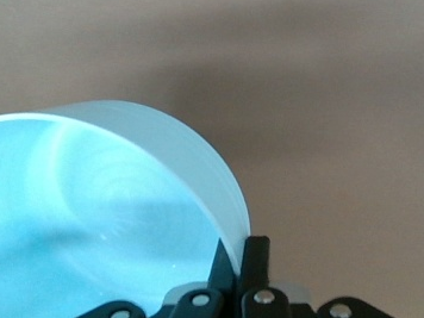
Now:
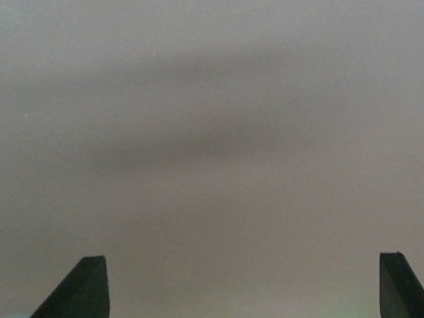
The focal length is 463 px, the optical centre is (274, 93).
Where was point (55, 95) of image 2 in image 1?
hidden
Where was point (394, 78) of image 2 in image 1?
out of view
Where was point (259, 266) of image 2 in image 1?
out of view
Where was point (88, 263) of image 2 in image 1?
on the gripper
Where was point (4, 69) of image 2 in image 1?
out of view
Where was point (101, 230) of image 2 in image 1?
out of view
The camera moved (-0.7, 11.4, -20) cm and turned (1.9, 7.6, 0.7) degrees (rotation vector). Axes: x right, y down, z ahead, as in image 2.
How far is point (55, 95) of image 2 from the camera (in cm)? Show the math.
In image 1: hidden, so can't triangulate
Depth by eye ≈ 61.8 cm
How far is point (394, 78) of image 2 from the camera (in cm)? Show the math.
In image 1: out of view, so can't triangulate
Depth by eye ≈ 59.4 cm
